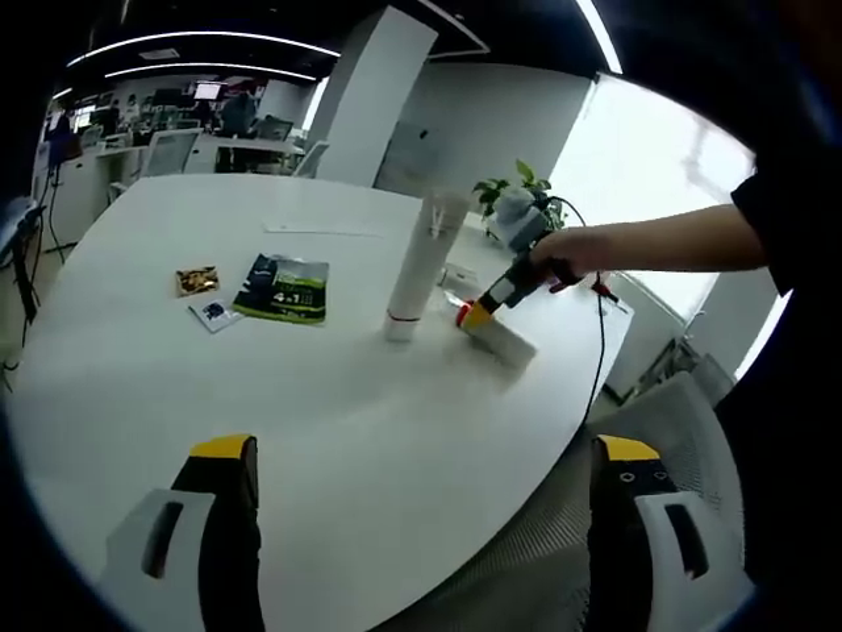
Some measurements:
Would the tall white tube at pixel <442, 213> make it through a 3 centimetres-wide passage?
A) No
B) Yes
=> A
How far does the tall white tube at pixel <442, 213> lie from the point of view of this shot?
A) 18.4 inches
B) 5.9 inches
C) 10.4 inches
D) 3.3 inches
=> C
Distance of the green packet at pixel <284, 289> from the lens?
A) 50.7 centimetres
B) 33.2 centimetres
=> B
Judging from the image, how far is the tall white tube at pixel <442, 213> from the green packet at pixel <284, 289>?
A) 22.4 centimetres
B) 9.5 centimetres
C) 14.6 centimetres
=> A
